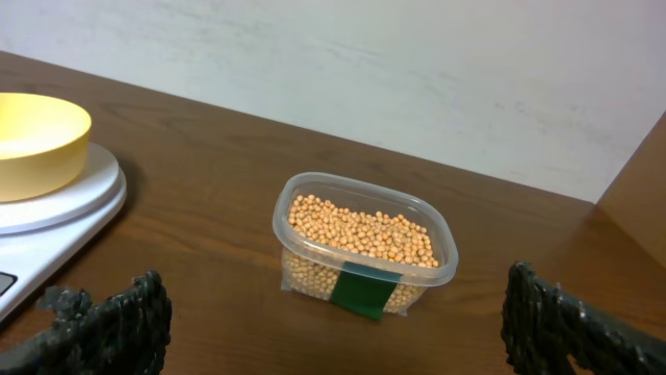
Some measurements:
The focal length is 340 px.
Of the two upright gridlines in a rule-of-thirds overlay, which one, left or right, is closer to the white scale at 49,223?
left

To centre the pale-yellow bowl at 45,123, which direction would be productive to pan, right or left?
left

